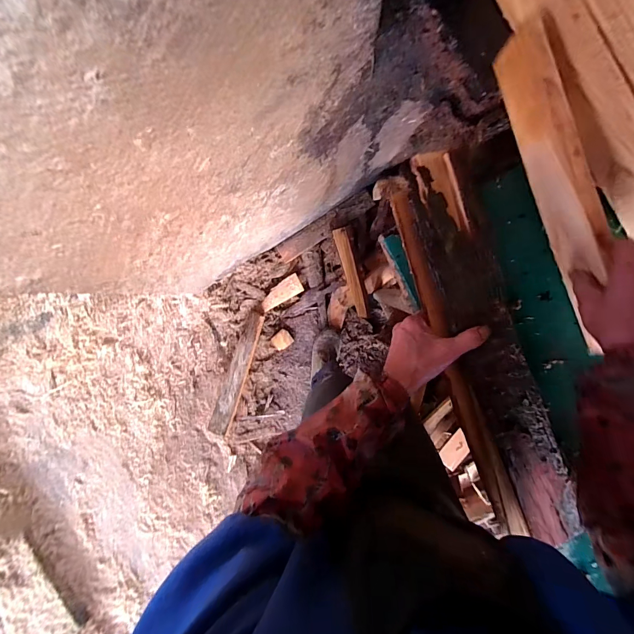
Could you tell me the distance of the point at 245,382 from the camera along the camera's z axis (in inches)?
53.32

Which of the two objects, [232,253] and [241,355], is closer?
[232,253]

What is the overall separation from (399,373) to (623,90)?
39.9 centimetres

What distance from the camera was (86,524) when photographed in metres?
1.482

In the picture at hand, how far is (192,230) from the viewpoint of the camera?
28.13 inches

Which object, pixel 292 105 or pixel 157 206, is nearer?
pixel 292 105

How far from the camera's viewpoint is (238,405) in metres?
1.360

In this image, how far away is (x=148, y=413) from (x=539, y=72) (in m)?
1.592

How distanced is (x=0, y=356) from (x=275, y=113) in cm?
178.3

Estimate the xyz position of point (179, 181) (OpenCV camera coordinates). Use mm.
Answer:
(-214, -210, 517)

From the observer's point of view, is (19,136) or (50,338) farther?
(50,338)

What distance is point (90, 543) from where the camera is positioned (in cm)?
146.2

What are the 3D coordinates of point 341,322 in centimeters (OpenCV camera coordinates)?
(9.9, 2.3, 132.3)

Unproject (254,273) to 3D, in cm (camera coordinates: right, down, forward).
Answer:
(-23.8, -16.5, 126.5)

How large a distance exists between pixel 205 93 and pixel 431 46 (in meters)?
0.325

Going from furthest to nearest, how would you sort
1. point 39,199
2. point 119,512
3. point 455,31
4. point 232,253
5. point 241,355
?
point 119,512 → point 241,355 → point 232,253 → point 455,31 → point 39,199

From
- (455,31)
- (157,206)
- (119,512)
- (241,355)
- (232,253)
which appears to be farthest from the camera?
(119,512)

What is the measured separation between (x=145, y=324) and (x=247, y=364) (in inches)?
18.99

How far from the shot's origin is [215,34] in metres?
0.324

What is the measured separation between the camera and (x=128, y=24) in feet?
0.897

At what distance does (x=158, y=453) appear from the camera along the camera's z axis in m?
1.450

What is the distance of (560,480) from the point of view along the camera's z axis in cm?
43.3

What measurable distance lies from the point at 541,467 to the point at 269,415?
42.35 inches
